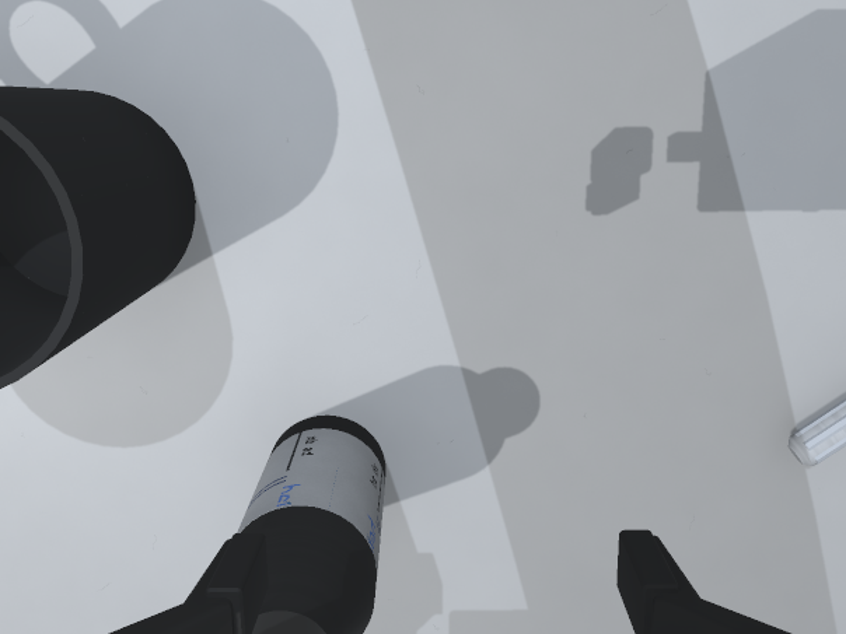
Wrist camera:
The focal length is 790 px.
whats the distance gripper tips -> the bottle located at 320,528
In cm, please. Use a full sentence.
The straight-line distance between the gripper tips and the bottle located at 320,528 is 10.7 cm.

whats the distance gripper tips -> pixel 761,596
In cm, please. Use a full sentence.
The straight-line distance between the gripper tips and pixel 761,596 is 27.8 cm.

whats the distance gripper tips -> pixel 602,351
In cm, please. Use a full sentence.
The straight-line distance between the gripper tips and pixel 602,351 is 19.9 cm.

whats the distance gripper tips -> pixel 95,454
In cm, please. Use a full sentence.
The straight-line distance between the gripper tips and pixel 95,454 is 24.2 cm.

